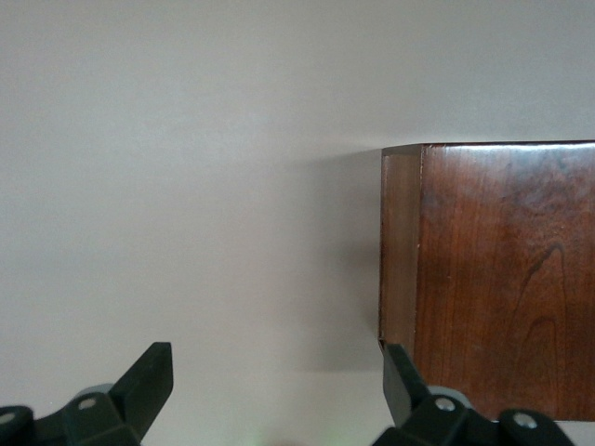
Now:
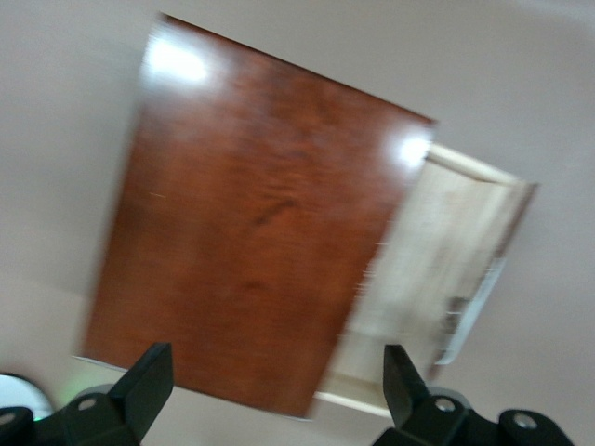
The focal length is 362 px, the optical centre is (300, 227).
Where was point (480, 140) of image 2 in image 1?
out of view
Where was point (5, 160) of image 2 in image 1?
[237, 282]
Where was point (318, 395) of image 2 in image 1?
out of view
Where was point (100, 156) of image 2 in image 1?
[309, 253]
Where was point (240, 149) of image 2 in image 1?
[505, 219]
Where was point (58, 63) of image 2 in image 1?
[259, 193]
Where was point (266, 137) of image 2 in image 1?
[523, 204]
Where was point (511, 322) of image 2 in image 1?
out of view
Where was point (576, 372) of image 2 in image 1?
out of view
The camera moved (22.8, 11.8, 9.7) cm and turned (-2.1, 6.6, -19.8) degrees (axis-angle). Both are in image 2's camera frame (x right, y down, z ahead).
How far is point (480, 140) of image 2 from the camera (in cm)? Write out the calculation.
Match in image 1: out of view, so can't triangulate
Depth by eye: about 54.3 cm
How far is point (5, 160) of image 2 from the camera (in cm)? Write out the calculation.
Match in image 1: (237, 282)
Lens distortion: small
Corrected for the turn = (237, 282) rotated by (2.1, -6.6, 19.8) degrees = (181, 238)
Parallax in x = 181 - 5 = 176 px
Pixels from centre = 181 - 300 = -119 px
Depth = (focal length * move right - pixels from centre * move ahead) / parallax = (362 * 22.8 - (-119) * 9.7) / 176 = (8253.6 - (-1154.3)) / 176 = 9407.9 / 176 = 53.5 cm
